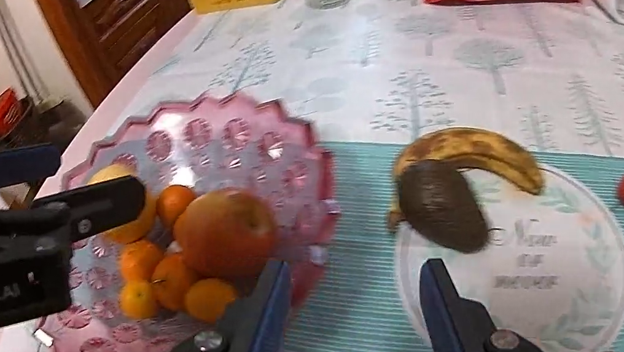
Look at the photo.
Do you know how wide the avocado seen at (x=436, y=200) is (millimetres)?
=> 51 millimetres
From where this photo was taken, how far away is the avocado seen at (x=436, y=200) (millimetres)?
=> 261 millimetres
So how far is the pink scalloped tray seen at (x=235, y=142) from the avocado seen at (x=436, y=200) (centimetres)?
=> 18.8 centimetres
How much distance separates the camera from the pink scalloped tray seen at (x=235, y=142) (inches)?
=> 13.1 inches
